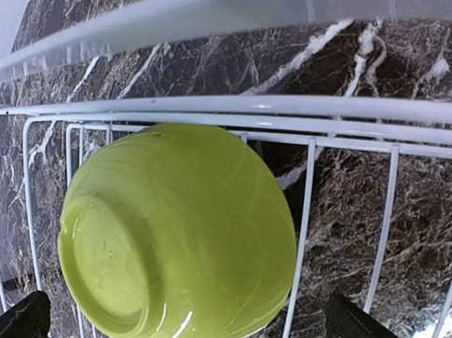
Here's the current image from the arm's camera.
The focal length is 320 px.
Robot self-check: advance 25 millimetres in gripper direction; still short of the lime-green bowl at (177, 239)?
A) No B) Yes
A
In the image from the wrist camera, what shift lines the gripper up on the lime-green bowl?
A) 3 millimetres to the left and 24 millimetres up B) 3 millimetres to the left and 24 millimetres down
A
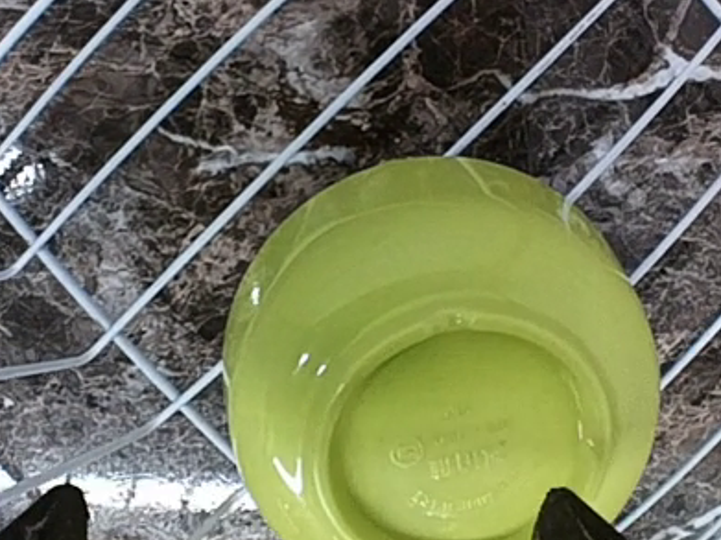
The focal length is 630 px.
In the image from the wrist camera, what shift lines the gripper up on the lime-green bowl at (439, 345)?
A) 23 millimetres to the left and 17 millimetres up B) 23 millimetres to the right and 17 millimetres up
B
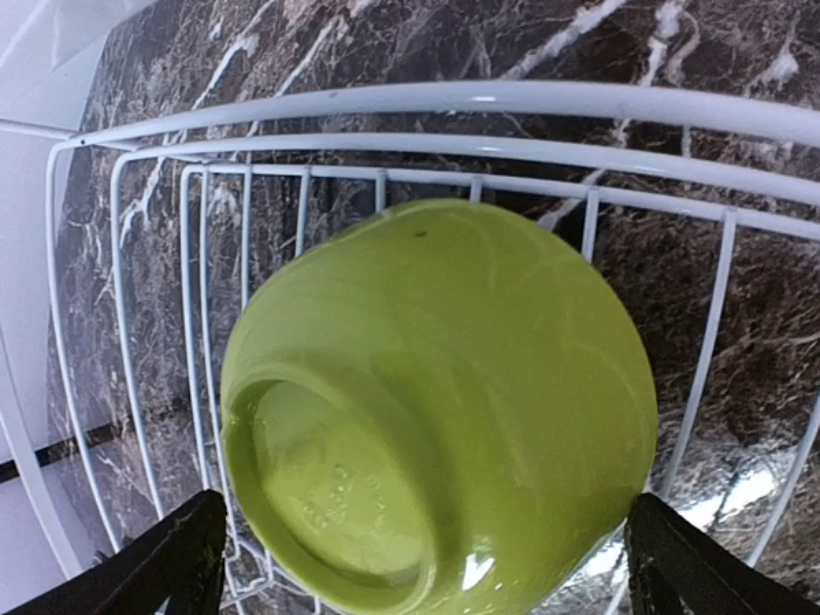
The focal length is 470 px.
In the image from the wrist camera, what shift lines the gripper up on the lime-green bowl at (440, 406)?
A) 2 millimetres to the right and 39 millimetres down B) 2 millimetres to the right and 39 millimetres up
B
